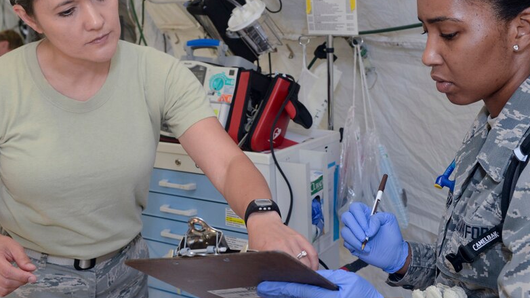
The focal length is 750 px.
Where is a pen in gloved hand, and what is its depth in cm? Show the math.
Position in the image: (376, 204)
Edge pixels: (361, 250), (385, 174)
Size in pixels = √((385 - 361)² + (250 - 174)²) = 80 px
Real size ≈ 12.2 cm
Depth = focal length × real size / size in pixels = 750 × 12.2 / 80 = 114.4 cm
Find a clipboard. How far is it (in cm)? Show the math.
Position in the image: (234, 279)
Edge pixels: (126, 263), (337, 288)
Size in pixels = √((337 - 126)² + (288 - 263)²) = 212 px
Real size ≈ 27.0 cm
Depth = focal length × real size / size in pixels = 750 × 27.0 / 212 = 95.5 cm
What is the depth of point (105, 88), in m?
1.158
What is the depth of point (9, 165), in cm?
110.6
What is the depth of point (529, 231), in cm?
86.3
